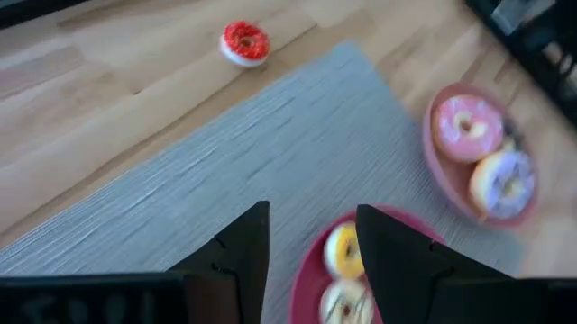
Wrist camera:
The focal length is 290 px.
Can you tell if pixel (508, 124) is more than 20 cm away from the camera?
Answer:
yes
